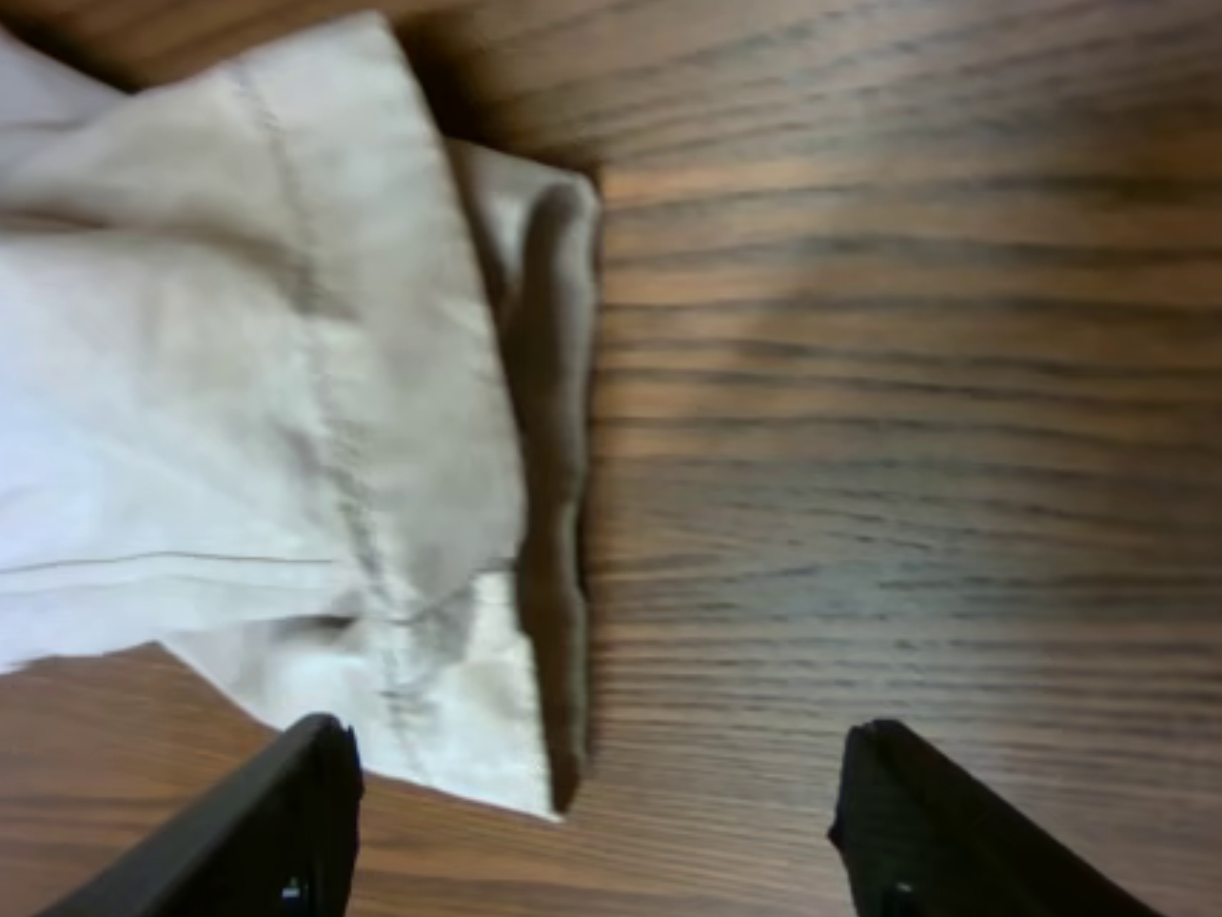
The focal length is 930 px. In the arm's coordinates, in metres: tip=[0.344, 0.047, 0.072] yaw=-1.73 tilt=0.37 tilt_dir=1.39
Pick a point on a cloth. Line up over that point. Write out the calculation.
Cloth: pixel (138, 349)
Spot straight below the gripper: (766, 447)
Offset right in the picture ~ -0.102 m
Offset up in the picture ~ 0.018 m
Picture right, in the arm's axes = (cos(yaw), sin(yaw)) = (cos(-1.73), sin(-1.73)) = (-0.159, -0.987)
Picture up, in the arm's axes = (-sin(yaw), cos(yaw)) = (0.987, -0.159)
Move = offset right * picture right + offset up * picture up = -0.102 * (-0.159, -0.987) + 0.018 * (0.987, -0.159) = (0.034, 0.098) m
Goal = tip + move = (0.344, 0.047) + (0.034, 0.098) = (0.378, 0.145) m
Distance to move = sqrt(0.034**2 + 0.098**2) = 0.104 m
Lined up before moving (within 0.02 m)? 0.104 >= 0.02, so no
